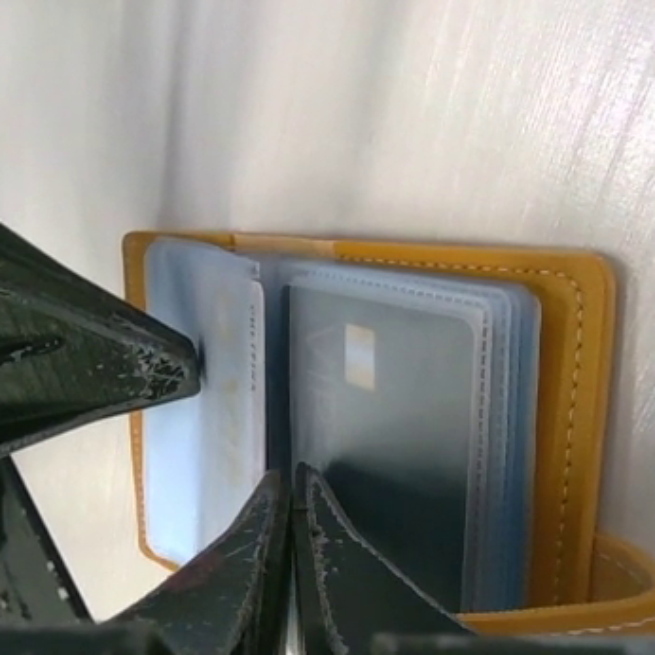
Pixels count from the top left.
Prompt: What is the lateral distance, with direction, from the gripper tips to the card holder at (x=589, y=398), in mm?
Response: Approximately 44 mm right.

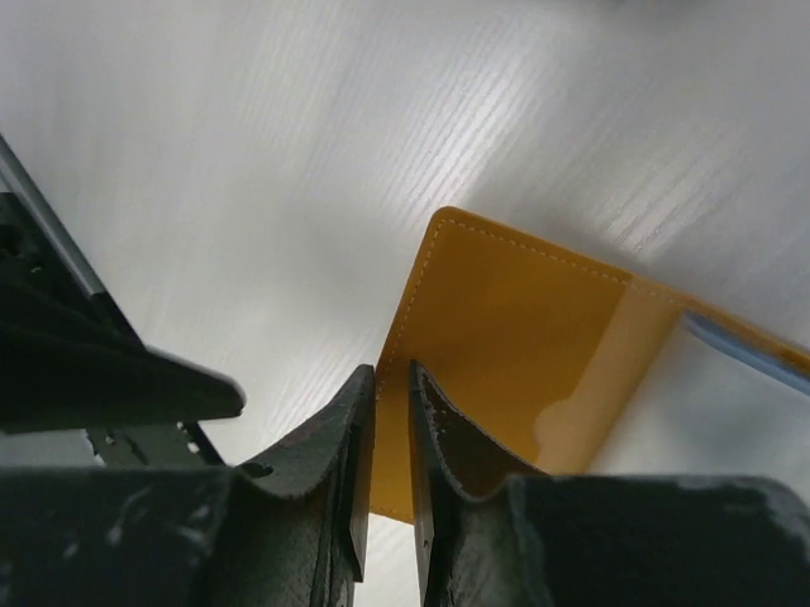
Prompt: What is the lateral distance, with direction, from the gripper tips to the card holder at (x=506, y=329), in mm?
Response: Approximately 33 mm right.

